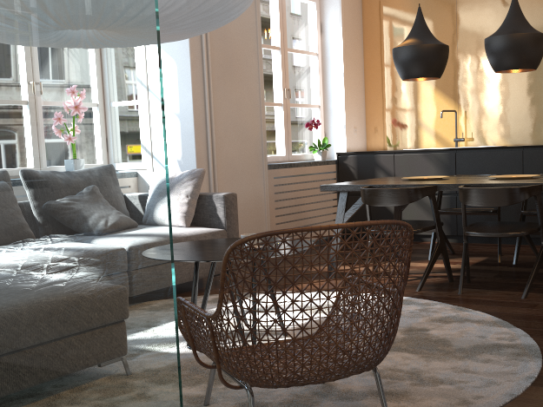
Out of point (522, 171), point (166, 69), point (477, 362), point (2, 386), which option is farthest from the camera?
point (522, 171)

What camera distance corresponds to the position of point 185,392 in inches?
119

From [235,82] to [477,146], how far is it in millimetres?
2690

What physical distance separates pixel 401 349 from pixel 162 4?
1827 mm

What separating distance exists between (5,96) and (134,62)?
412 millimetres

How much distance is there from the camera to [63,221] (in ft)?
5.74

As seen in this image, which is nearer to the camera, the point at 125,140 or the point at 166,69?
the point at 125,140

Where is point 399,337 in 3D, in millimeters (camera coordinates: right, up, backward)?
(623, -653, -3696)

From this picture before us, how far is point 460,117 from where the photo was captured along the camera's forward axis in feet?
25.3

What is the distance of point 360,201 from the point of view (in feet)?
17.7

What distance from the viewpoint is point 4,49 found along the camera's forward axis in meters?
1.81

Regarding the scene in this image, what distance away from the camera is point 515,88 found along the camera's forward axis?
738 centimetres

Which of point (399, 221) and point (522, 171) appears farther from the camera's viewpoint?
point (522, 171)

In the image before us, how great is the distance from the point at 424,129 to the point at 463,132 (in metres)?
0.43

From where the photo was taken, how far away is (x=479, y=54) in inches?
298

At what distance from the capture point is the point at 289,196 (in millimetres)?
7103

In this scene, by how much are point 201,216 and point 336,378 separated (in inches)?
127

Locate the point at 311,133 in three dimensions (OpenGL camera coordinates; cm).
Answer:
(289, 504, -5538)

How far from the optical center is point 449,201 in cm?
712

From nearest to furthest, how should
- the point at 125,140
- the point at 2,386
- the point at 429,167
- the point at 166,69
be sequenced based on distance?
the point at 125,140, the point at 2,386, the point at 166,69, the point at 429,167

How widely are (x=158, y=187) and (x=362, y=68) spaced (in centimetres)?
695

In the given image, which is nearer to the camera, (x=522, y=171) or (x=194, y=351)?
(x=194, y=351)

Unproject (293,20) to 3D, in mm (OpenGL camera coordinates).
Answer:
(1564, 12910, -54790)
